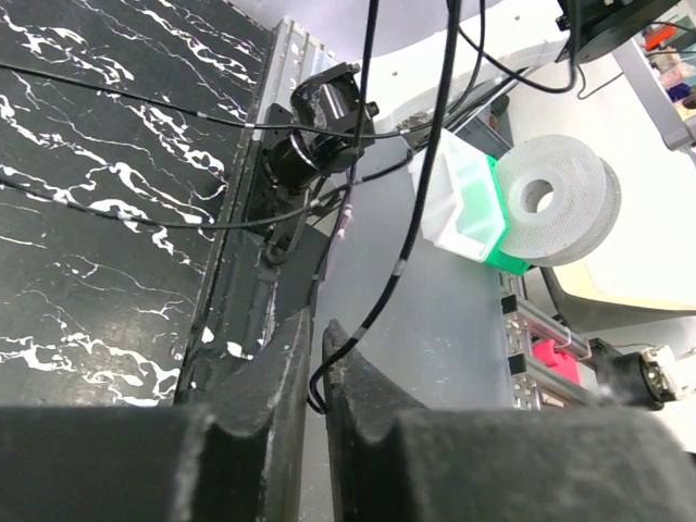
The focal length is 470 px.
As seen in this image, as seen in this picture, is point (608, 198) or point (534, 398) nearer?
point (608, 198)

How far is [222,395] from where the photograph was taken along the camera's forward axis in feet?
0.271

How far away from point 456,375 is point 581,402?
33.5cm

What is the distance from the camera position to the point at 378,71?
0.450 meters

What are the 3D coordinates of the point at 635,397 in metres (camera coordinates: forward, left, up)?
(0.877, -0.522, -0.248)

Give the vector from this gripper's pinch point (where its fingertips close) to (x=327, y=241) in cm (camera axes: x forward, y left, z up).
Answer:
(42.1, 1.4, 4.2)

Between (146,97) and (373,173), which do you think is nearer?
(146,97)

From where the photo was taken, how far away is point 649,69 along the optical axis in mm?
664

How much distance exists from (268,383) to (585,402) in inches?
35.53

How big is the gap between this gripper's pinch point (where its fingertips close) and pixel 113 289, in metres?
0.285

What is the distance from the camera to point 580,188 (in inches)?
27.74

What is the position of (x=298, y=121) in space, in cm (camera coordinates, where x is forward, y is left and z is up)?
(46.9, 5.0, 14.0)

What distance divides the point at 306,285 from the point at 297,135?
6.35 inches

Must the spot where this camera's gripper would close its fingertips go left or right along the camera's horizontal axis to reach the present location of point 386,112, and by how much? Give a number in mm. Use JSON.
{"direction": "right", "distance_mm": 47}

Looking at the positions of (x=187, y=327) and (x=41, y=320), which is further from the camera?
(x=187, y=327)

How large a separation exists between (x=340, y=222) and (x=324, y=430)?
257mm

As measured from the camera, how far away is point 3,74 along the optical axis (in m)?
0.376

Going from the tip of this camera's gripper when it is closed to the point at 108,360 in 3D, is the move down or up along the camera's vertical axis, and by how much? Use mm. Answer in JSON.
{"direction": "down", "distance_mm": 57}

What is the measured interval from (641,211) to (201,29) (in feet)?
7.632

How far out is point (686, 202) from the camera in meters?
2.163

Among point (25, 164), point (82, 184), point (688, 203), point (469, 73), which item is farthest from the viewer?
point (688, 203)

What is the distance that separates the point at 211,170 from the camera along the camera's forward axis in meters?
0.491

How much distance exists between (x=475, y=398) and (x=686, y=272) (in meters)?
1.831

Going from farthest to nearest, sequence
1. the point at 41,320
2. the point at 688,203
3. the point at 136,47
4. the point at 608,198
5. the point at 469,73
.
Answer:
the point at 688,203, the point at 608,198, the point at 136,47, the point at 469,73, the point at 41,320

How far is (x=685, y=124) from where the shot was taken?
2.234ft

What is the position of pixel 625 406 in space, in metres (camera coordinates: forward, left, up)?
(0.876, -0.504, -0.264)

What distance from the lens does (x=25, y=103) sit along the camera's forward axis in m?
0.378
